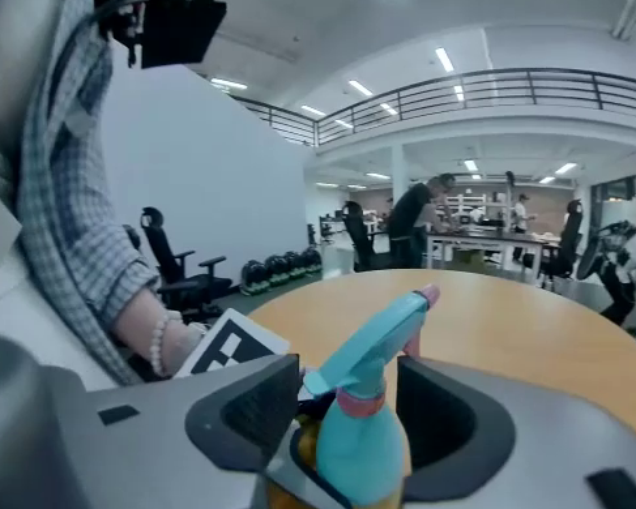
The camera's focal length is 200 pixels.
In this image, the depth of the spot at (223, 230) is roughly 2.53 m.
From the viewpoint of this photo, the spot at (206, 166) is 2.26 m away.
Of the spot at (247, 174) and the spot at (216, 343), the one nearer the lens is the spot at (216, 343).
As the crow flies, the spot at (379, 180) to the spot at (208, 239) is 4.27 m.
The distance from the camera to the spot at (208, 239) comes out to 2.38 m.
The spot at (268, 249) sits 3.07 m from the camera.
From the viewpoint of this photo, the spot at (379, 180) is 4.88 m away.
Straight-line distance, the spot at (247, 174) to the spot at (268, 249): 1.16 m.
